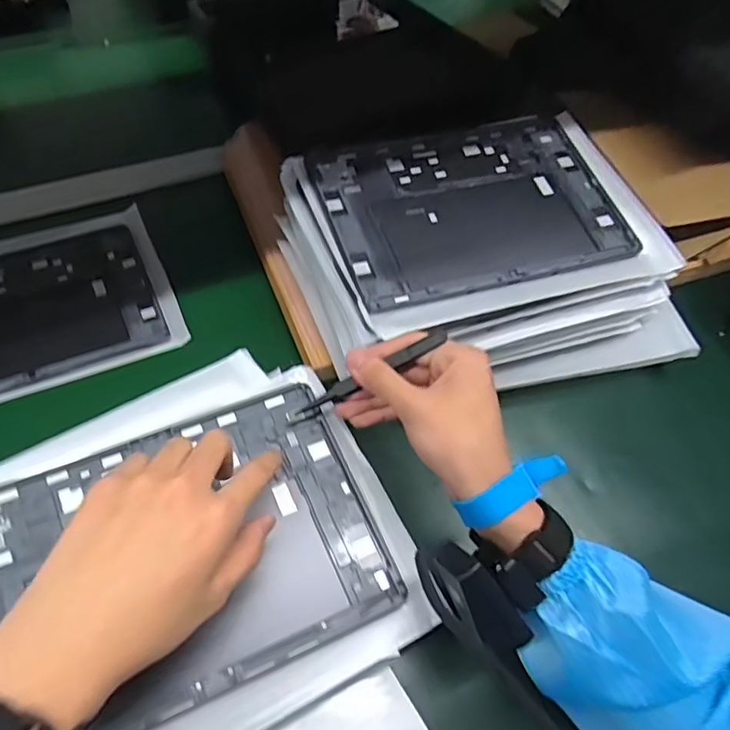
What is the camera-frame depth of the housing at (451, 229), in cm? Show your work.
Opposite edges: (333, 238), (598, 181)
Actual span across the view ≈ 23.4 cm
Span in the image = √((598 − 333)² + (238 − 181)²) = 271 px
Focal length ≈ 570 px
Depth = focal length × actual span ÷ span in the image = 570 × 23.4 ÷ 271 = 49.2 cm
